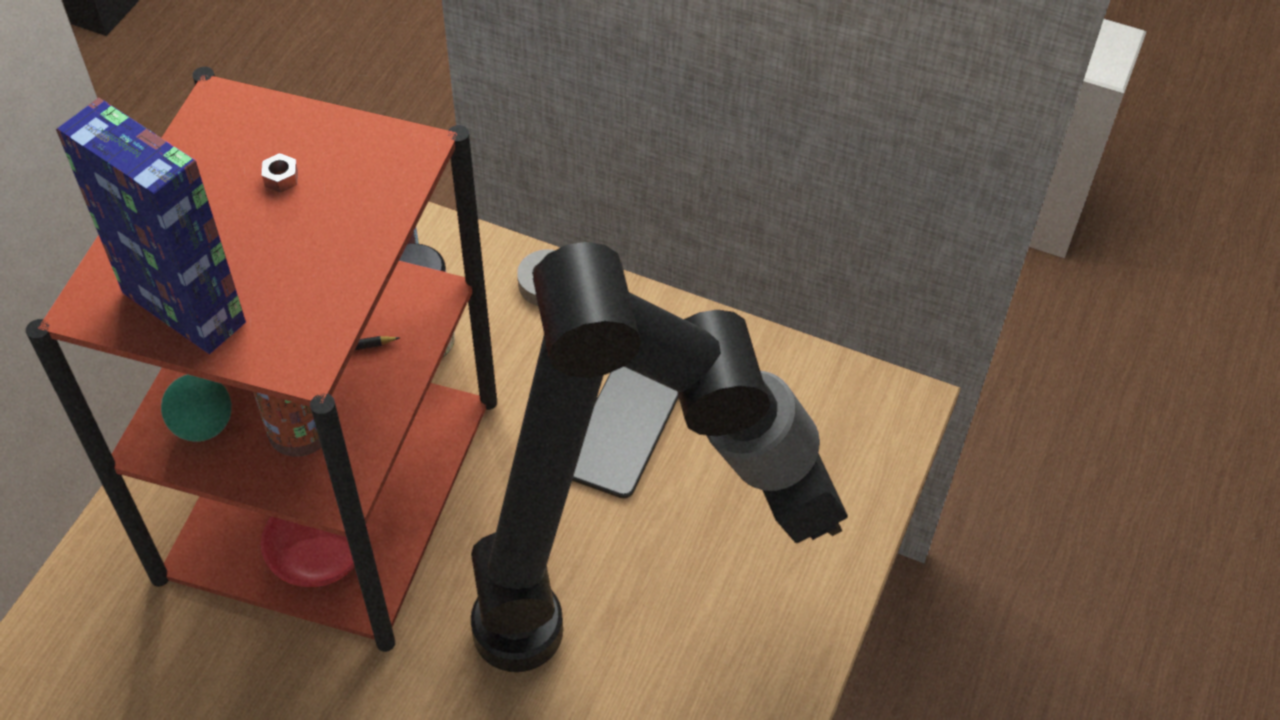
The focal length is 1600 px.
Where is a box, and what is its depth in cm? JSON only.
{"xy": [154, 223], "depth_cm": 106.0}
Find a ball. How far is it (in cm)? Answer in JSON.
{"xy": [196, 408], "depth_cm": 131.1}
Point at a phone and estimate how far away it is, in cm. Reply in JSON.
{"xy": [623, 432], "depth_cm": 159.3}
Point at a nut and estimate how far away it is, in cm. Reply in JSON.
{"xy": [276, 167], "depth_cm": 127.1}
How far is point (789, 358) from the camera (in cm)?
165.9
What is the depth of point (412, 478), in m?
1.557
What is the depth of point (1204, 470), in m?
2.573
